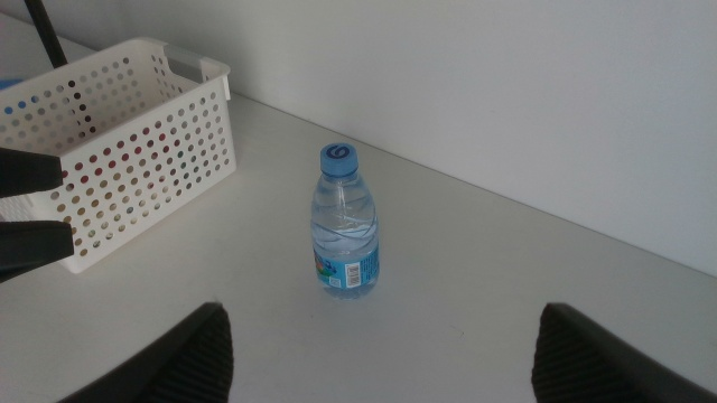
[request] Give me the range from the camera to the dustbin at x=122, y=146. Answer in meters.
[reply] 0.52 meters
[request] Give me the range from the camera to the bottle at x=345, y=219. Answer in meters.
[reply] 0.44 meters
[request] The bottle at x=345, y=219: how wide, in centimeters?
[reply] 6 centimeters
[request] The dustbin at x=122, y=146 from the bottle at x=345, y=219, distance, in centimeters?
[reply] 25 centimeters
